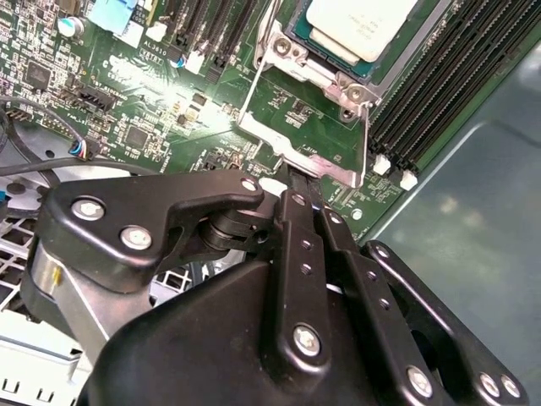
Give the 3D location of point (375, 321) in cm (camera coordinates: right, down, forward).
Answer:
(2.4, 2.8, 7.7)

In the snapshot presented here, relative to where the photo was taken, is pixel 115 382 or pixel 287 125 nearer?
pixel 115 382

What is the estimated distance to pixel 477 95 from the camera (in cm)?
18.4

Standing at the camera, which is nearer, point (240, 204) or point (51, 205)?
point (51, 205)

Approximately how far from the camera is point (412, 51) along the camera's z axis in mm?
172

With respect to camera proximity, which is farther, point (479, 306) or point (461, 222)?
point (461, 222)

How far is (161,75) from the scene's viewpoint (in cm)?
18.1

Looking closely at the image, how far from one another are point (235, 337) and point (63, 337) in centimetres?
15.4

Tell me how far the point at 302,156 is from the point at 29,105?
0.158 meters

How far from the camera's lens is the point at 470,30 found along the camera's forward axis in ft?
0.549

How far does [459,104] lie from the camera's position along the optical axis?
0.610 ft

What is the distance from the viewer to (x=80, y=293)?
6.6 cm

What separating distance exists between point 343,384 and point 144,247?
4.9 cm

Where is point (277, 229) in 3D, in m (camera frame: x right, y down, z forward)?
(0.003, 0.009, 0.104)

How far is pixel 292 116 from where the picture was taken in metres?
0.192

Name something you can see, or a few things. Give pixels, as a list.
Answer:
- cpu cover (329,161)

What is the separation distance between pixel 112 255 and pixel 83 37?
15.7 cm

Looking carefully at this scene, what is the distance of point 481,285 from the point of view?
145mm
